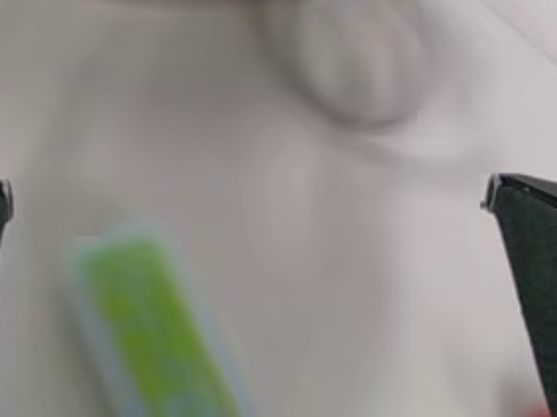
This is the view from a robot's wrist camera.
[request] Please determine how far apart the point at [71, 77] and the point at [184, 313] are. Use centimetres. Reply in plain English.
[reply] roughly 9.0 cm
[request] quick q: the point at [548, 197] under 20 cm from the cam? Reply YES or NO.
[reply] YES
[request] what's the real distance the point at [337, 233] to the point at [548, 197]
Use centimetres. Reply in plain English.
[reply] Straight line: 12.0 cm.
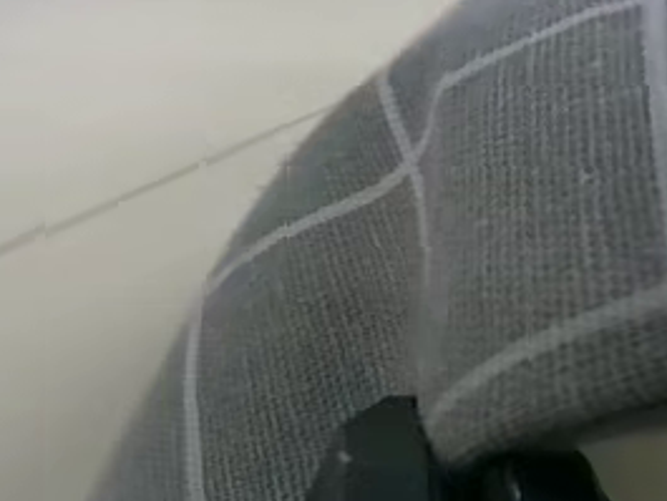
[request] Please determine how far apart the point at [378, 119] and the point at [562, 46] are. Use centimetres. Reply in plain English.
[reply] roughly 4.1 cm
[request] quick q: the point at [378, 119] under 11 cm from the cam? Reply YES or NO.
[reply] NO
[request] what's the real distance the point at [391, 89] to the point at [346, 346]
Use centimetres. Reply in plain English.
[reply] Straight line: 4.9 cm.
